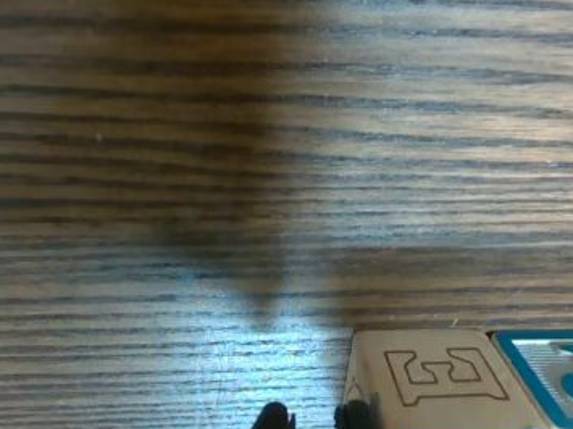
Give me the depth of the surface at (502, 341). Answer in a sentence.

From the viewpoint of this photo, the surface at (502, 341) is 4.3 in away.

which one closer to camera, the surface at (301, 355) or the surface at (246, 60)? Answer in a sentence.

Comparing how far the surface at (301, 355) and the surface at (246, 60) are from the camera, the nearer is the surface at (246, 60).

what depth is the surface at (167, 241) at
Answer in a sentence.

Relative to the camera, the surface at (167, 241) sits at a depth of 3.9 in.

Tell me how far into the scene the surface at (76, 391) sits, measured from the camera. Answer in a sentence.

From the lens, the surface at (76, 391) is about 4.4 in away.

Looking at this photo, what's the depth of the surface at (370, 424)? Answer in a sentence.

The z-distance from the camera to the surface at (370, 424) is 3.1 in.

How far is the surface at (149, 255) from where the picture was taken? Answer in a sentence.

The surface at (149, 255) lies at roughly 3.9 in from the camera.

